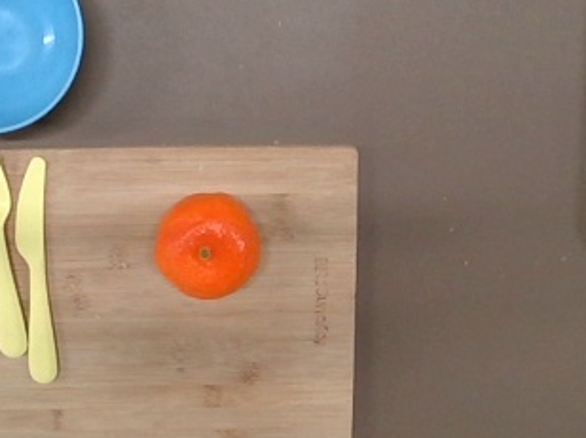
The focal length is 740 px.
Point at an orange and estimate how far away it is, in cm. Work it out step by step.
Position in the image: (207, 247)
Edge pixels: (156, 246), (260, 246)
Apparent span = 260 - 156 = 104 px
Physical span: about 7.1 cm
Distance = focal length * physical span / apparent span = 740 * 7.1 / 104 = 50.5 cm
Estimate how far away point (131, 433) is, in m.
0.58
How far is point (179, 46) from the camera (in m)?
0.54
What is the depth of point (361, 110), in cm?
54.7
